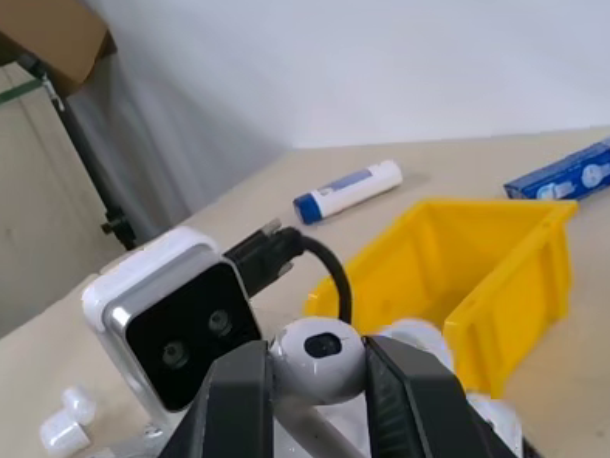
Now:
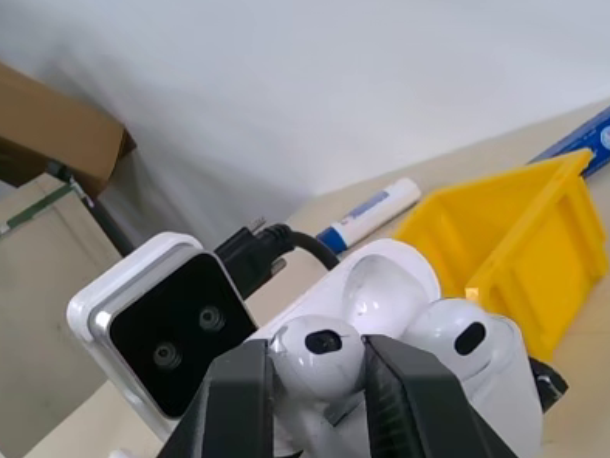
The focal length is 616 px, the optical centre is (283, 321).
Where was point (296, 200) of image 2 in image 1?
[274, 149]
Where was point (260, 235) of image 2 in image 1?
moved
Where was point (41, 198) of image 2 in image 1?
[7, 89]
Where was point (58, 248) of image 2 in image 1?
[17, 146]
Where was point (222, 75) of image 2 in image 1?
[223, 3]
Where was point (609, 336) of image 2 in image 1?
[556, 378]
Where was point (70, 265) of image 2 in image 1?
[28, 166]
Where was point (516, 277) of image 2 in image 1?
[491, 316]
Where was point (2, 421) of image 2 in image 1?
out of view
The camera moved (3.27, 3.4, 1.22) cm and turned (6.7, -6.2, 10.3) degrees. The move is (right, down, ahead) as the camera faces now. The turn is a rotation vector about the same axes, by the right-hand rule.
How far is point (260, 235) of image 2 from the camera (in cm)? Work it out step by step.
Match in image 1: it moved, so can't triangulate
Depth ~ 21.2 cm
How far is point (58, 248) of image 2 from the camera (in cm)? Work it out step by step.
Match in image 1: (17, 146)
Lens distortion: small
Without the rotation = (17, 146) rotated by (-6.7, 6.2, -10.3) degrees = (78, 268)
Shift in x = 78 - 58 = 20 px
Pixels from centre = 78 - 283 = -205 px
Depth = (focal length * move right - pixels from centre * move ahead) / shift = (616 * 3.27 - (-205) * 1.22) / 20 = (2014.32 - (-250.1)) / 20 = 2264.42 / 20 = 113.2 cm
